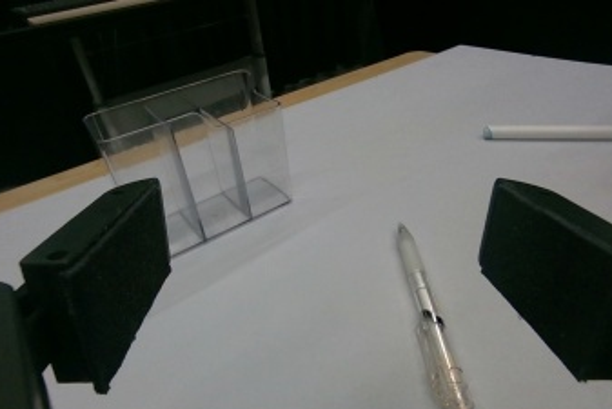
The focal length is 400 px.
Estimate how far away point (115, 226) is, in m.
0.08
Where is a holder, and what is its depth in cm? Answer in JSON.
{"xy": [195, 137], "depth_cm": 26.8}
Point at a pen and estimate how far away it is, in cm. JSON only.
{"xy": [445, 375], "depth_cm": 19.6}
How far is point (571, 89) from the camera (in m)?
0.47
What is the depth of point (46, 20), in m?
1.11
